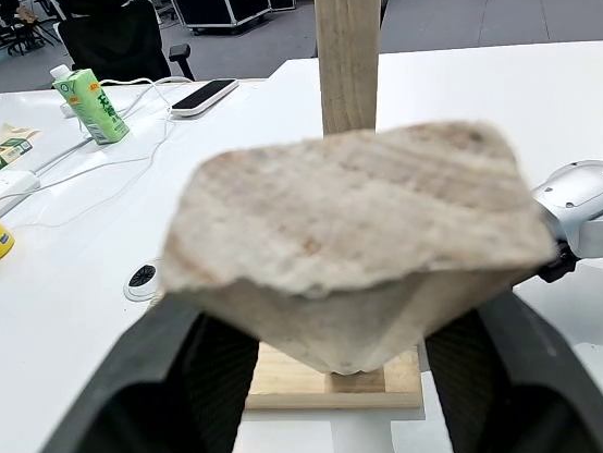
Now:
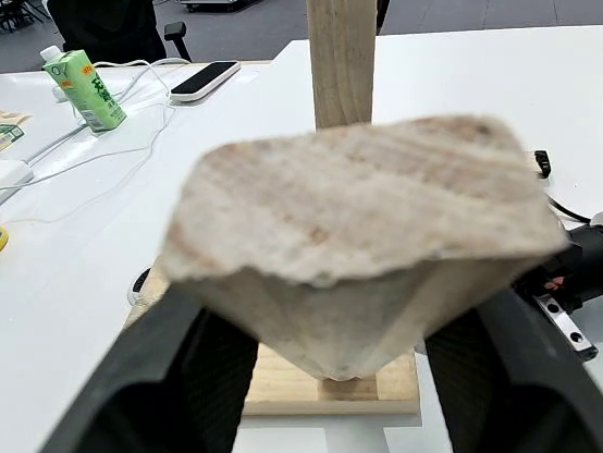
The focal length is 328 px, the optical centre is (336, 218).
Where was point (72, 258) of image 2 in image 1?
[73, 259]
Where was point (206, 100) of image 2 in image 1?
[205, 115]
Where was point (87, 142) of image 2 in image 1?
[92, 153]
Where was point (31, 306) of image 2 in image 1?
[33, 302]
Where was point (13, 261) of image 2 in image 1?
[18, 262]
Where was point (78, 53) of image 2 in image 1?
[86, 72]
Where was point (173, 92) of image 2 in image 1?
[174, 107]
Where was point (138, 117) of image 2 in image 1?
[141, 130]
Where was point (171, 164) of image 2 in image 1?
[170, 173]
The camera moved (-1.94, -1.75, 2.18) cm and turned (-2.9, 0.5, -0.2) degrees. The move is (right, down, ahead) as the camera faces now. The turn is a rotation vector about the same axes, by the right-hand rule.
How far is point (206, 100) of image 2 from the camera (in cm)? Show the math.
Same point in image 1: (205, 115)
Lens distortion: small
With the camera's turn undone = (205, 115) rotated by (2.9, -0.5, 0.2) degrees = (200, 96)
Parallax in x = 200 − 206 = -6 px, too small to triangulate
Estimated depth ≈ 59.9 cm
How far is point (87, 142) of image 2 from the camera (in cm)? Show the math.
Same point in image 1: (92, 153)
Lens distortion: small
With the camera's turn undone = (92, 153) rotated by (2.9, -0.5, 0.2) degrees = (85, 134)
Parallax in y = 134 − 142 = -8 px, too small to triangulate
Estimated depth ≈ 55.8 cm
